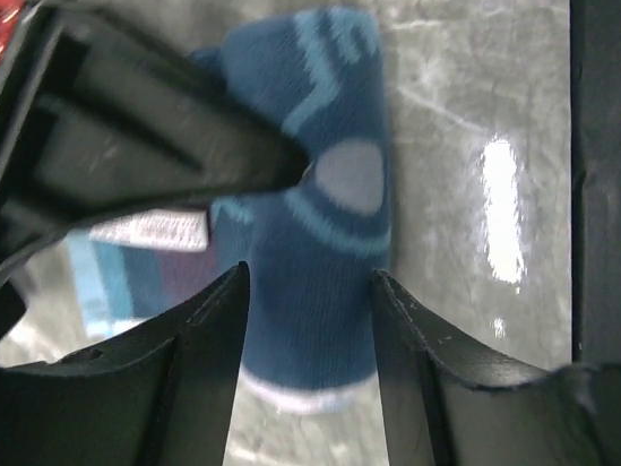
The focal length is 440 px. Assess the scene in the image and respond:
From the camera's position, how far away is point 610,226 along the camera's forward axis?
162 millimetres

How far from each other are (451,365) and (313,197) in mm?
88

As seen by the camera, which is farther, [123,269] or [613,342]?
[123,269]

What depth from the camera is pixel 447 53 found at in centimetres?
16.0

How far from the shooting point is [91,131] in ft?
0.437

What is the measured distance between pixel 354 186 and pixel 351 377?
68mm

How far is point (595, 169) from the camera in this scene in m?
0.159

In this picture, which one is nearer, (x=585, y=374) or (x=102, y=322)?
(x=585, y=374)

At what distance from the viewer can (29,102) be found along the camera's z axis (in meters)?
0.119

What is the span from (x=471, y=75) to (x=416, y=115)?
2.4 cm

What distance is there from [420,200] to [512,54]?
0.063m

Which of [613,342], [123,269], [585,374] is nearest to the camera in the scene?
[585,374]

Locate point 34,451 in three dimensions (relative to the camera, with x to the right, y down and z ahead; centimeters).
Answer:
(-3.0, 2.4, 4.9)

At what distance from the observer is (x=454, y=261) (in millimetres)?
179

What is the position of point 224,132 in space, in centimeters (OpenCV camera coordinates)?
(-2.7, -3.1, 13.8)

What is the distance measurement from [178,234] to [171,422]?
0.393 feet

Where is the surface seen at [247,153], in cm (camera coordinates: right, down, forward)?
(-2.0, -2.5, 14.0)

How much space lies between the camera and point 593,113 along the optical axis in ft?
0.507

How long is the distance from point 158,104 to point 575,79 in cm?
14.3

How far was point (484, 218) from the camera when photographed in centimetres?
17.2

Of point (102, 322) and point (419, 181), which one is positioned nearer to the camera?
point (419, 181)

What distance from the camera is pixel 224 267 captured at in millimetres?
184

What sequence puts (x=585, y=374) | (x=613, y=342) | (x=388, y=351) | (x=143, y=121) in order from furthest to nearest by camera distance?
(x=613, y=342) > (x=143, y=121) > (x=388, y=351) > (x=585, y=374)
